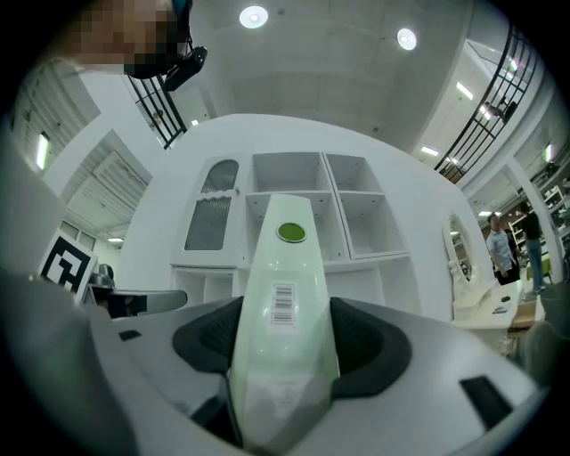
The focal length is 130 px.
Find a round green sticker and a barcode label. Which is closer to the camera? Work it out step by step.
Round green sticker: at (289, 232), depth ~ 11.9 cm
Barcode label: at (283, 315), depth ~ 7.2 cm
Comparison: 7.2 < 11.9
Closer to the camera: barcode label
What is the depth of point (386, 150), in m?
1.25
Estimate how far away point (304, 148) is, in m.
1.19
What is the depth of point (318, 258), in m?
0.11
